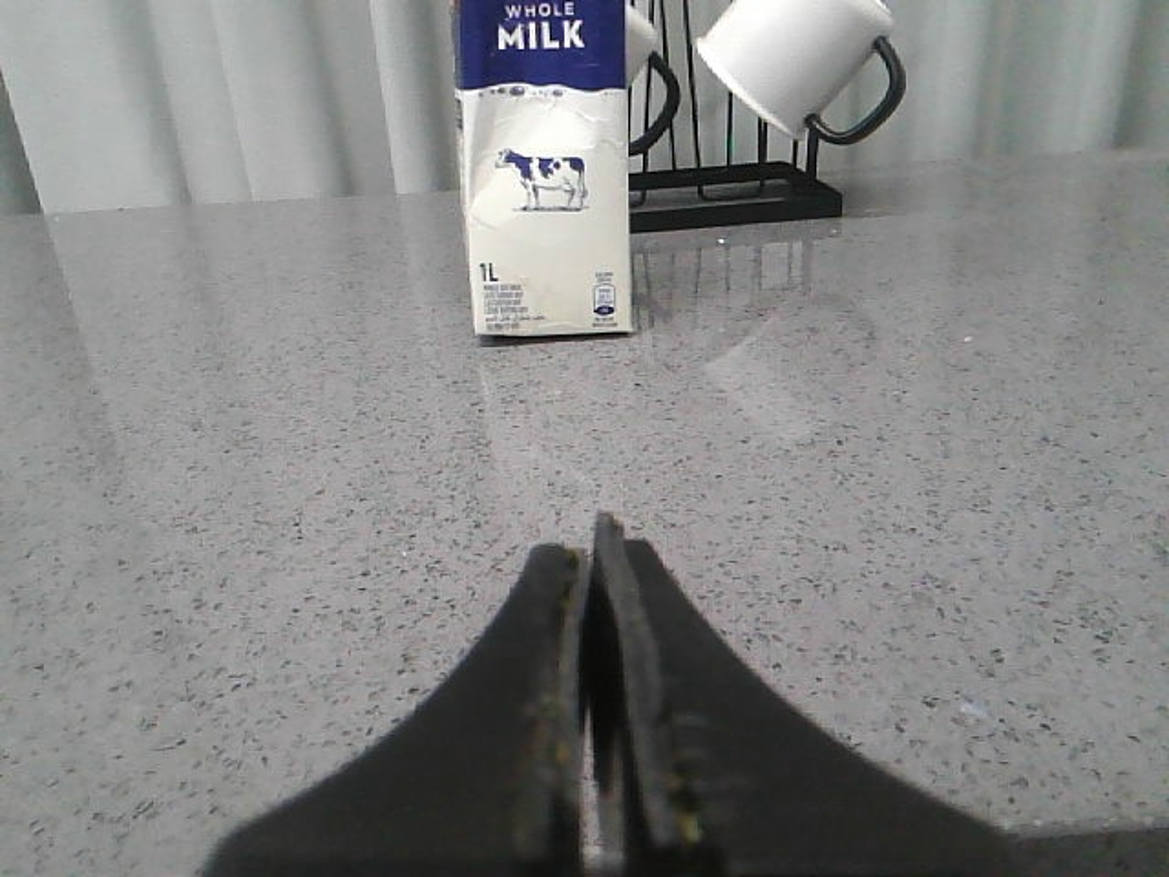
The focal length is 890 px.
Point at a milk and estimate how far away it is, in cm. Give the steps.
Position in the image: (537, 64)
Edges: (460, 169), (626, 164)
Size in the image = sqrt((626 - 460)^2 + (169 - 164)^2) = 166 px
True size: about 7.2 cm
Depth = focal length * true size / size in the image = 890 * 7.2 / 166 = 38.6 cm
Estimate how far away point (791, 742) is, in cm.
7.1
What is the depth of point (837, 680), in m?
0.213
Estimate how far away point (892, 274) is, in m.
0.486
